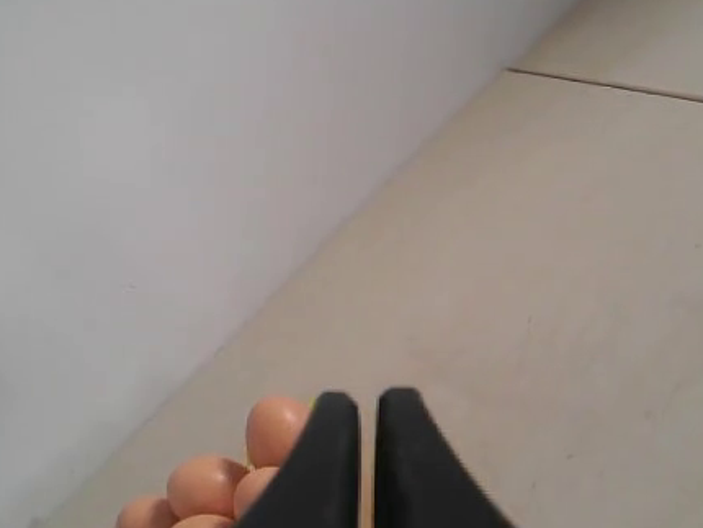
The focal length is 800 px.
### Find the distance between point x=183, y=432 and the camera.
Roughly 0.691 metres

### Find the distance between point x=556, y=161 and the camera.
Roughly 0.599 metres

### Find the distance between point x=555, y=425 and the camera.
Roughly 0.426 metres

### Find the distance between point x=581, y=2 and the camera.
Roughly 0.760 metres

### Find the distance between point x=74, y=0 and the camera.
Roughly 0.598 metres

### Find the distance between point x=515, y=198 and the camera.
Roughly 0.601 metres

